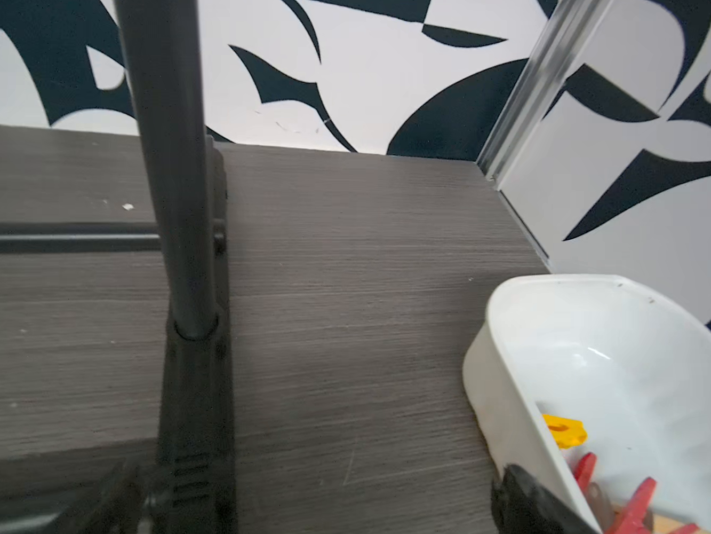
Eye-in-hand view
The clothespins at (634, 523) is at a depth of 0.207 m.
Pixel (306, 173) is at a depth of 0.386 m.
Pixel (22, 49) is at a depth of 0.303 m.
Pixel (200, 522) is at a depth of 0.139 m.
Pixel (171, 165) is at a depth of 0.115 m.
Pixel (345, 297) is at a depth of 0.283 m.
